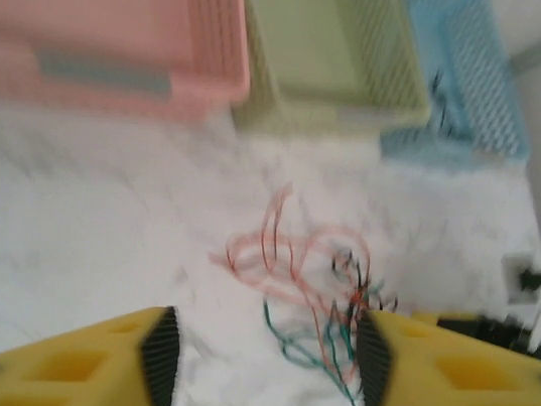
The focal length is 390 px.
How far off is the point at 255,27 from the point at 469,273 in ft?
1.414

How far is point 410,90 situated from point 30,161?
0.383m

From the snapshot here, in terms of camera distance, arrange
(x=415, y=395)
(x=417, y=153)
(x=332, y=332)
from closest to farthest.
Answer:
1. (x=415, y=395)
2. (x=332, y=332)
3. (x=417, y=153)

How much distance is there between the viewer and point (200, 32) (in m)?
0.370

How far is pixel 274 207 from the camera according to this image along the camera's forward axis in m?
0.391

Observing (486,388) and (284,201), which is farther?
(284,201)

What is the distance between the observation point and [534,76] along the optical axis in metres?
0.785

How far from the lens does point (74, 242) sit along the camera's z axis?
0.285 meters

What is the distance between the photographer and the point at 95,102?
291 millimetres

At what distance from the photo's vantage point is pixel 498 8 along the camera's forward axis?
0.674 metres

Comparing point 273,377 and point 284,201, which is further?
point 284,201

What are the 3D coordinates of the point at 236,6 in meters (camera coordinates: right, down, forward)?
(-0.028, -0.161, 0.321)

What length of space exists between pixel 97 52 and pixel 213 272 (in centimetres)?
21.0

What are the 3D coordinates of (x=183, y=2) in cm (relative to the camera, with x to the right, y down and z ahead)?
(-8.6, -19.9, 38.8)

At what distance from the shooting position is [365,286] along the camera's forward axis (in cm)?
42.8

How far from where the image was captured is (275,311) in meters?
0.361

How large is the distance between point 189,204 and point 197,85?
0.108m

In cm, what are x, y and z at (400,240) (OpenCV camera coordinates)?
(15.8, 4.5, 47.9)

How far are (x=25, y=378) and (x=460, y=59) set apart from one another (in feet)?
2.292

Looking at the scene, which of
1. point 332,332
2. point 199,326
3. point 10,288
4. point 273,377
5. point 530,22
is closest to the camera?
point 10,288

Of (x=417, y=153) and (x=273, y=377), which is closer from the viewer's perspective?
(x=273, y=377)

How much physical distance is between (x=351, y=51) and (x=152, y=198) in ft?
1.088

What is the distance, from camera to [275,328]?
0.356 meters
